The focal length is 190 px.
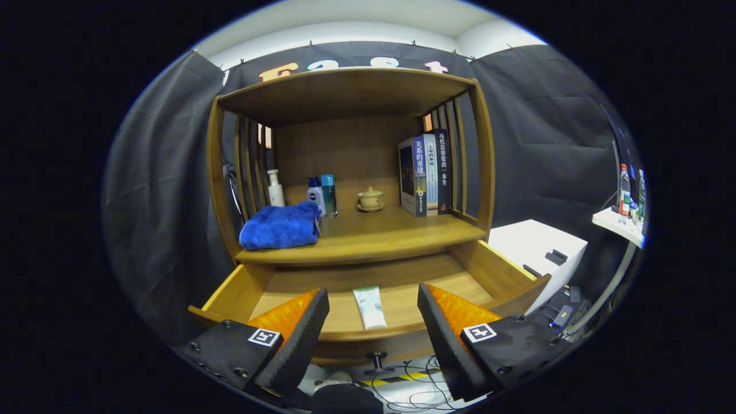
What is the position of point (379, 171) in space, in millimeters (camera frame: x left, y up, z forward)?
(-24, 179, 668)

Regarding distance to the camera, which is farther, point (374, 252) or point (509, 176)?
point (509, 176)

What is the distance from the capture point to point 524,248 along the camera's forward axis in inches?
18.38

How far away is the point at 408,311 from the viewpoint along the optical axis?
29.8cm

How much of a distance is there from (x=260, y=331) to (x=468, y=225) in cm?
45.0

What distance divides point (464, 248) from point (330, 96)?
0.546 metres

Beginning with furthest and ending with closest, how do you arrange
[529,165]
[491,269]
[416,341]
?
[529,165]
[491,269]
[416,341]

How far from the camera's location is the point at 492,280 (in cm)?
29.6

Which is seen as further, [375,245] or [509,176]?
[509,176]

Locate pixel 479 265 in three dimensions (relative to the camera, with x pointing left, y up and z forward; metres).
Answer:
(-0.229, -0.127, 0.346)

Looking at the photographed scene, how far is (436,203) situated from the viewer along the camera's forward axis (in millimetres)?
519

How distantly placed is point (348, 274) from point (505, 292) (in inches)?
13.97

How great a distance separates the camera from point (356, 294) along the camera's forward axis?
355 millimetres

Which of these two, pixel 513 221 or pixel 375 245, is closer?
pixel 375 245

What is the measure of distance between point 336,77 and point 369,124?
0.349 m

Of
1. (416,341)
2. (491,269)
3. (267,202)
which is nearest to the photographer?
(416,341)

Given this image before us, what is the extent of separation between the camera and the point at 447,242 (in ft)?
1.160

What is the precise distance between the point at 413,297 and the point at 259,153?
1.981 feet

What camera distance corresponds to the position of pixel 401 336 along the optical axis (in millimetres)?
170

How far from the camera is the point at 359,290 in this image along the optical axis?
37.1cm

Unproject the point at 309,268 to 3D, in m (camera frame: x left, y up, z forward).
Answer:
(0.173, -0.168, 0.469)

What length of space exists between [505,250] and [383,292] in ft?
1.343

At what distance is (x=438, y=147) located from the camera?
1.561 ft
